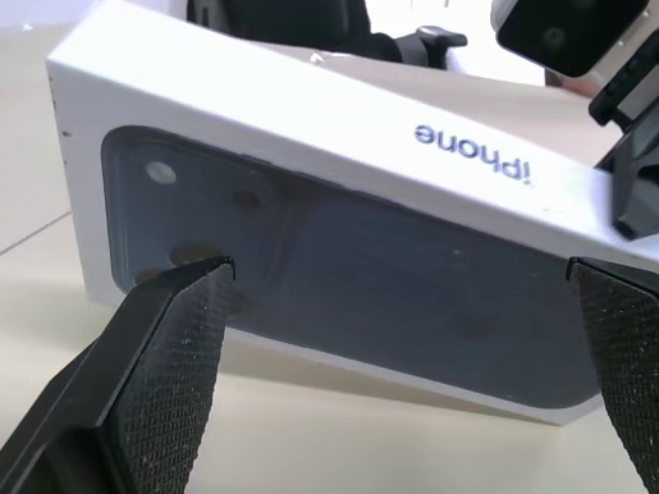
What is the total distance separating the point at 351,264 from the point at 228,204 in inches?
1.36

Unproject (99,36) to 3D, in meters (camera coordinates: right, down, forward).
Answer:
(-0.050, -0.046, 0.110)

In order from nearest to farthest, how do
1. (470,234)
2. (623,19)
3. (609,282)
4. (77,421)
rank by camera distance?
1. (77,421)
2. (609,282)
3. (470,234)
4. (623,19)

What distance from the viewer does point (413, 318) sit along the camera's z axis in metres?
0.146

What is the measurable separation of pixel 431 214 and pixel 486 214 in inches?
0.50

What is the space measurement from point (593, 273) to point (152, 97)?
0.311 ft

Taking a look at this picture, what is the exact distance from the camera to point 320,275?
13.6 cm

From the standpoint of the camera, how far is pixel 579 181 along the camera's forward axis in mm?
123

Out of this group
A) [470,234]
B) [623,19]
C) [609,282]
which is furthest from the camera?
[623,19]

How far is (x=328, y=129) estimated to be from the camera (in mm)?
108

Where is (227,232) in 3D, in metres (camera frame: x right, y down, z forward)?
(-0.026, -0.004, 0.129)

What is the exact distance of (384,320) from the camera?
14.8cm

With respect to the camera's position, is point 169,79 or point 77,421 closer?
point 77,421

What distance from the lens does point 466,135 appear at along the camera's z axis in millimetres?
121

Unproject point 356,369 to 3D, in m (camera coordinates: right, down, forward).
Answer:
(0.009, 0.040, 0.166)

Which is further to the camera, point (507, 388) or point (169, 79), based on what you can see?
point (507, 388)

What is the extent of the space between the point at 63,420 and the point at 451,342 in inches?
4.58

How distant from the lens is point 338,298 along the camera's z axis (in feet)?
0.467

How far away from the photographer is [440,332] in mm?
149

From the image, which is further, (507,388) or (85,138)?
(507,388)

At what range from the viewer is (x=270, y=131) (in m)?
0.105

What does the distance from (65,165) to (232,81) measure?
47 millimetres

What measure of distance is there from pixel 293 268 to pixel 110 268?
54 millimetres
